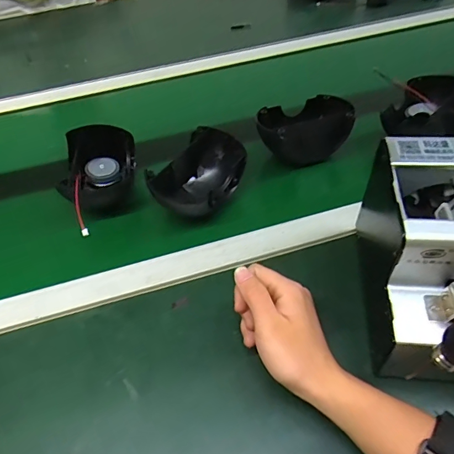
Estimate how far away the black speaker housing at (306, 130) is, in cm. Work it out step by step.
Edge pixels: (256, 125), (354, 125)
True size ~ 13.7 cm
Size in the image = 354 - 256 = 98 px
Focal length ~ 420 px
Distance = focal length * true size / size in the image = 420 * 13.7 / 98 = 58.7 cm
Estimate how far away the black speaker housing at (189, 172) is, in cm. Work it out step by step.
Edge pixels: (160, 204), (238, 140)
True size ~ 13.1 cm
Size in the image = sqrt((238 - 160)**2 + (204 - 140)**2) = 101 px
Distance = focal length * true size / size in the image = 420 * 13.1 / 101 = 54.5 cm
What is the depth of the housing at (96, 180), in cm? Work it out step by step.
Edge pixels: (105, 124), (85, 236)
True size ~ 15.3 cm
Size in the image = sqrt((105 - 85)**2 + (236 - 124)**2) = 114 px
Distance = focal length * true size / size in the image = 420 * 15.3 / 114 = 56.4 cm
